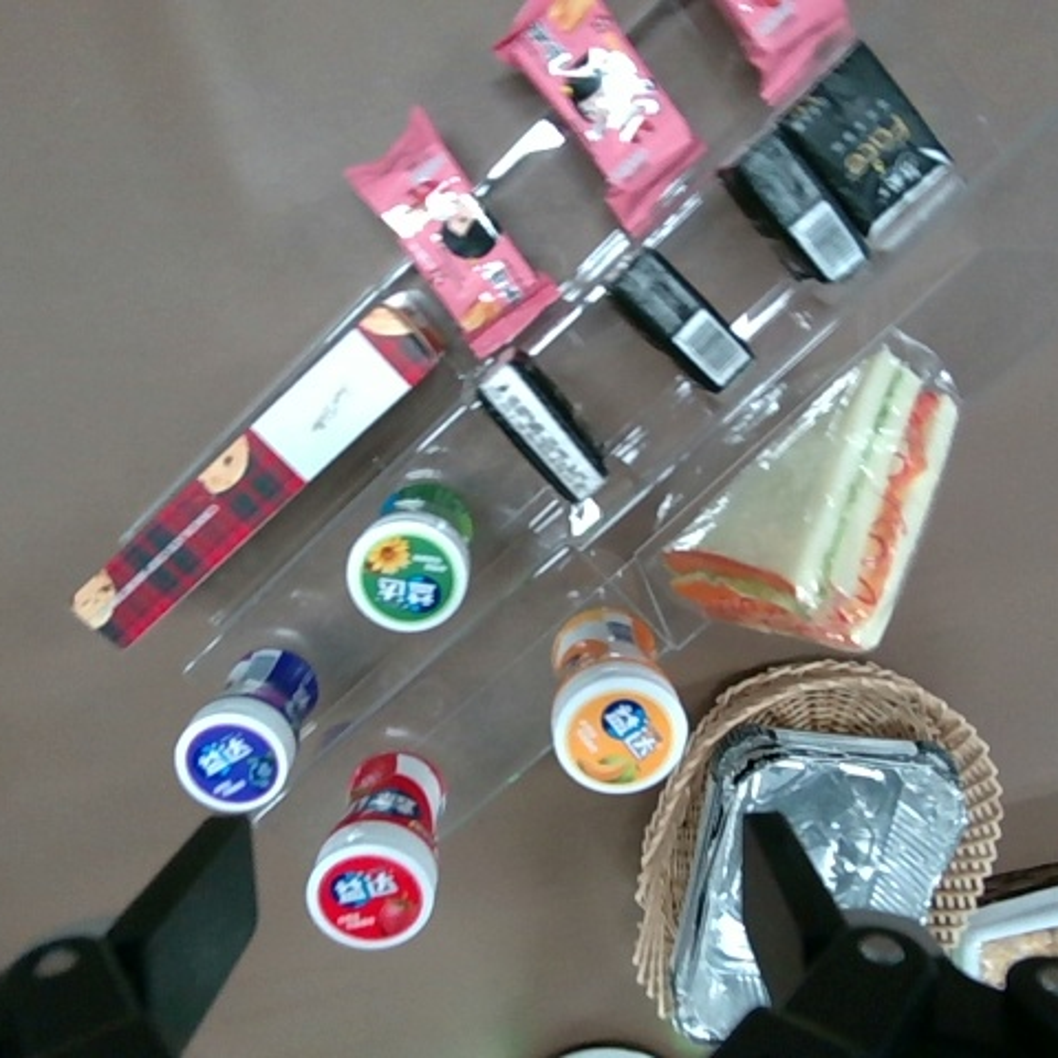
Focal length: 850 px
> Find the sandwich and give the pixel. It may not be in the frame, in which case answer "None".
(834,512)
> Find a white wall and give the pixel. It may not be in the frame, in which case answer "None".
None
